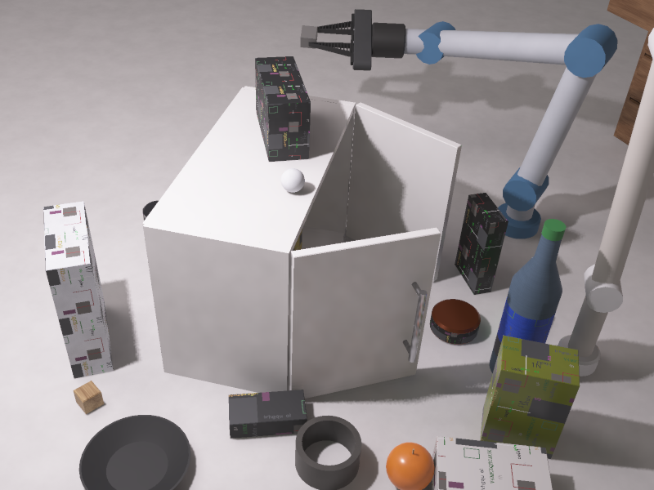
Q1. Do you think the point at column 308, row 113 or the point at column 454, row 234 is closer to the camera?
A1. the point at column 308, row 113

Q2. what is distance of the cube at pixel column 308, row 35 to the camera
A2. 1.545 m

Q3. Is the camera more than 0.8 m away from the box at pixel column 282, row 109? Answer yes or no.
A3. yes

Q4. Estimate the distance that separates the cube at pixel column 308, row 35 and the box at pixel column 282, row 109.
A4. 0.528 m

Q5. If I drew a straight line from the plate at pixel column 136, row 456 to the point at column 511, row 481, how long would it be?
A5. 0.529 m

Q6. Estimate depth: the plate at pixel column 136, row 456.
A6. 1.049 m

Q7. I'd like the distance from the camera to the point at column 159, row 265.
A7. 1.030 m

